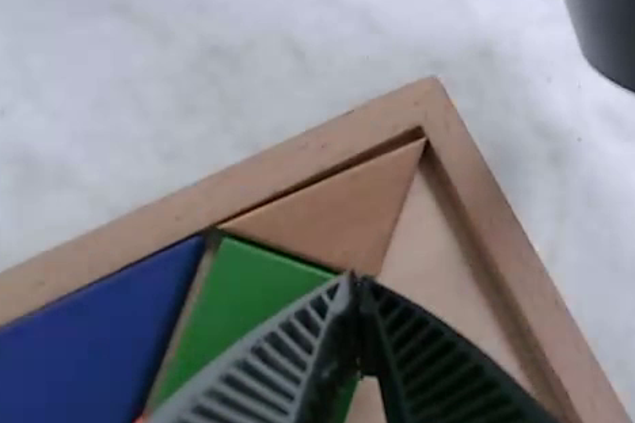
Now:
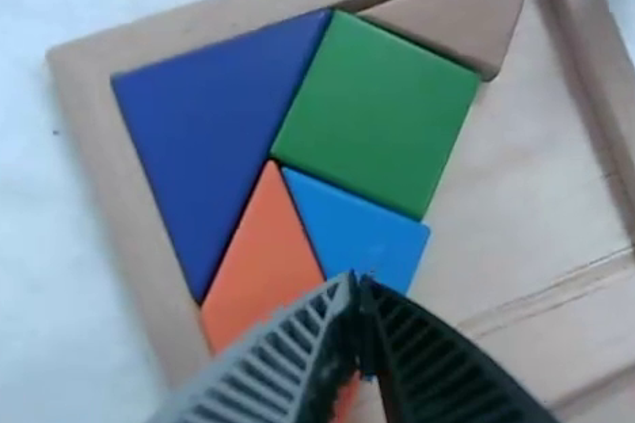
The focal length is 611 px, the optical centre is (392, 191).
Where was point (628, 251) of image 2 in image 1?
out of view
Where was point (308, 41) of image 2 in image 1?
[176, 275]
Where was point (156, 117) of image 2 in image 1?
[8, 390]
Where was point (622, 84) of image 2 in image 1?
[524, 269]
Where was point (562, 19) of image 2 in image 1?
[453, 205]
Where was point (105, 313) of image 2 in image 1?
out of view
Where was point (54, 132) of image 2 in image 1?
out of view
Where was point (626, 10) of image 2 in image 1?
[522, 180]
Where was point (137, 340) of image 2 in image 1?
out of view
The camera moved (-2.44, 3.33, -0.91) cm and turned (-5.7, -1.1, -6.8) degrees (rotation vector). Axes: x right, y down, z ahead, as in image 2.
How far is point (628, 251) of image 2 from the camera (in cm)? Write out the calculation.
In image 1: out of view, so can't triangulate
Depth ~ 14.9 cm
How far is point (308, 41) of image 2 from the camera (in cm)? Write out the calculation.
In image 1: (176, 275)
Lens distortion: small
With the camera's turn undone = (176, 275) rotated by (5.7, 1.1, 6.8) degrees = (186, 188)
Disparity in y = 188 - 41 = 147 px
Pixels from centre = 188 - 191 = -3 px
Depth = (focal length * move down - pixels from centre * move ahead) / disparity = (611 * 3.33 - (-3) * (-0.91)) / 147 = (2034.63 - 2.73) / 147 = 2031.9 / 147 = 13.8 cm
